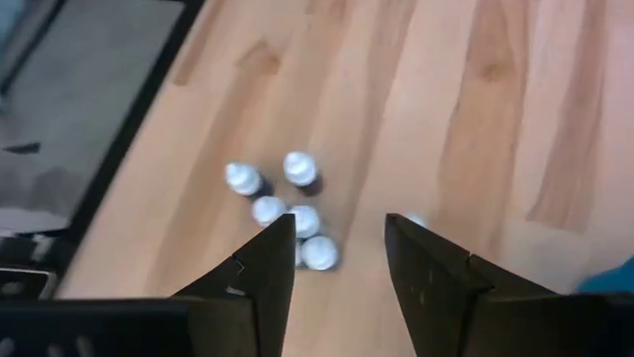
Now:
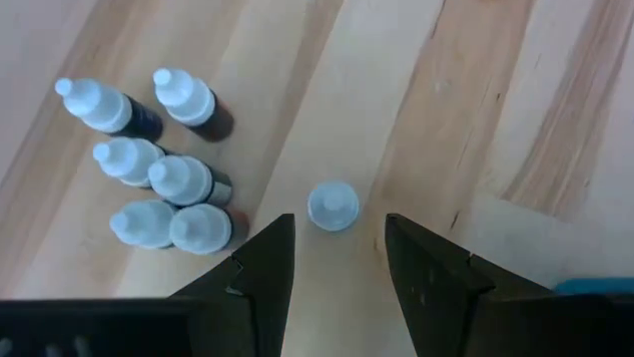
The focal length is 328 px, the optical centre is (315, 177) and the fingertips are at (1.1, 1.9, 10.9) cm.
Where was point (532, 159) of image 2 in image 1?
[545, 190]
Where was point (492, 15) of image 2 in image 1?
[498, 91]
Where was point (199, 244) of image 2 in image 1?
[318, 265]
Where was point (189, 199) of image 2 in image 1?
[309, 234]
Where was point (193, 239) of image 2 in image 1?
[314, 261]
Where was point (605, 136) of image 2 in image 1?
[598, 169]
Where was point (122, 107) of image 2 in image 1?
[257, 178]
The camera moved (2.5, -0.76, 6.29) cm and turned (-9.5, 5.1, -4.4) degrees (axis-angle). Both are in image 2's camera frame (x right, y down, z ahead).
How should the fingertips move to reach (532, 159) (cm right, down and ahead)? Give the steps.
Match in image 1: (545, 190)
Lens distortion: small
Corrected for the turn = (545, 190) rotated by (9.5, -5.1, 4.4) degrees = (505, 152)
Disparity in x = 505 - 532 = -27 px
Pixels from centre = 505 - 315 = 190 px
Depth = (focal length * move right - pixels from centre * move ahead) / disparity = (328 * 2.5 - 190 * 6.29) / (-27) = (820 - 1195.1) / (-27) = -375.1 / (-27) = 13.9 cm
Right of the camera = (x - centre x) * depth / focal length = (532 - 315) * 13.9 / 328 = 9.2 cm
Down from the camera = (y - centre y) * depth / focal length = (159 - 177) * 13.9 / 328 = -0.8 cm
Offset = (right, down, depth) - fingertips = (9.2, -0.8, 13.9) - (1.1, 1.9, 10.9) = (8.1, -2.7, 3.0) cm
If I closed now, would that point be between the fingertips? no
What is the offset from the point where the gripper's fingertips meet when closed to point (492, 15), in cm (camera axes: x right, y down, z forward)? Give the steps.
Match in image 1: (498, 91)
Lens distortion: small
Corrected for the turn = (498, 91) rotated by (9.5, -5.1, 4.4) degrees = (478, 49)
Disparity in y = 49 - 15 = 34 px
Pixels from centre = 49 - 177 = -128 px
Depth = (focal length * move down - pixels from centre * move ahead) / disparity = (328 * (-0.76) - (-128) * 6.29) / 34 = (-249.28 - (-805.12)) / 34 = 555.84 / 34 = 16.3 cm
Right of the camera ~ 8.9 cm
Down from the camera ~ -8.2 cm
Offset = (right, down, depth) - fingertips = (8.9, -8.2, 16.3) - (1.1, 1.9, 10.9) = (7.8, -10.1, 5.4) cm
If I closed now, would that point be between the fingertips? no
